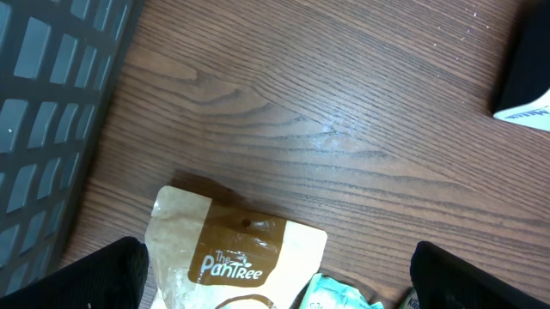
Would you say the brown snack pouch is left or right of the gripper? left
How far ahead of the fingertips, along the approach axis, is the brown snack pouch? In millimeters, please. Roughly is fine. 97 mm
Give the up/down error between the gripper's forward axis and the brown snack pouch, measured in the wrist camera view. In millimeters, please. Roughly is fine. down by 103 mm
